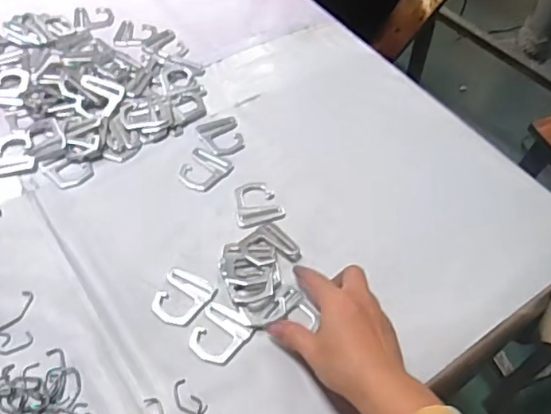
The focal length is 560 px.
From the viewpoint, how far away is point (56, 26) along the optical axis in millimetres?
717

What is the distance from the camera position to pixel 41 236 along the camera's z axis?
536mm

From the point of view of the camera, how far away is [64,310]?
49.1 cm

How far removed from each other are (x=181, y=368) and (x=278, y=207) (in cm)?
19.0

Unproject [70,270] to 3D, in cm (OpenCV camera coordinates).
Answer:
(-18.9, 5.8, 51.4)

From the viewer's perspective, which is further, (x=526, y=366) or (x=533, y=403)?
(x=533, y=403)

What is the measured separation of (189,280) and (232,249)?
50mm

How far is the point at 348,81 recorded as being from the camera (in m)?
0.697

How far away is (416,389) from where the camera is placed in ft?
1.269

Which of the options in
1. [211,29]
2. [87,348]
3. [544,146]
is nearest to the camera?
[87,348]

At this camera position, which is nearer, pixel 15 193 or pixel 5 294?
pixel 5 294

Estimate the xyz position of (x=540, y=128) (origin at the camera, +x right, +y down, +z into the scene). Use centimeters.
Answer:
(42.9, -12.7, 90.5)

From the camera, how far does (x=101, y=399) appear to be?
0.447 metres

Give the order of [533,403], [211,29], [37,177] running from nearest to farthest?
[37,177] → [211,29] → [533,403]

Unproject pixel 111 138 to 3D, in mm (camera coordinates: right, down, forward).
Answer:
(-180, -74, 611)

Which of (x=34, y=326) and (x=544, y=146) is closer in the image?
(x=34, y=326)

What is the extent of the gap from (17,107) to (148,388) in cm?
36.5

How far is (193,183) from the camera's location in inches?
23.02

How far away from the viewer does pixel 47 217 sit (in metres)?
0.548

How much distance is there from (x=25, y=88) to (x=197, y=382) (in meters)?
0.406

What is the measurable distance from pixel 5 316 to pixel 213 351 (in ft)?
0.605

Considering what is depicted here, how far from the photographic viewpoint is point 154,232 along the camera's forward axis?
1.794 ft

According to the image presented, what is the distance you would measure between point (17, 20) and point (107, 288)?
409mm
